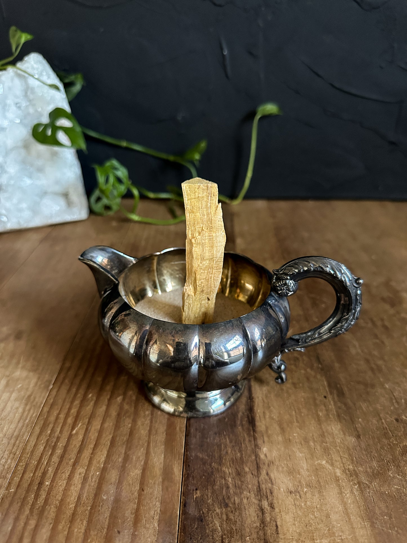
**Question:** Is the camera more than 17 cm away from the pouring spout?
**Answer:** Yep.

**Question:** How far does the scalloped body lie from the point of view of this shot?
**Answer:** About 26.5 cm.

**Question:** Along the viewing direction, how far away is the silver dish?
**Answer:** About 26.6 cm.

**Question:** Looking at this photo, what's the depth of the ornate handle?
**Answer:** About 28.9 cm.

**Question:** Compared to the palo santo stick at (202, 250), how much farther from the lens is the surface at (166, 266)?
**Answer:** About 5.8 cm.

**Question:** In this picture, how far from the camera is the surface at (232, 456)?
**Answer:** About 28.4 cm.

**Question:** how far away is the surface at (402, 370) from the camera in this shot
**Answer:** About 34.3 cm.

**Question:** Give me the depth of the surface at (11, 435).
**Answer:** About 29.3 cm.

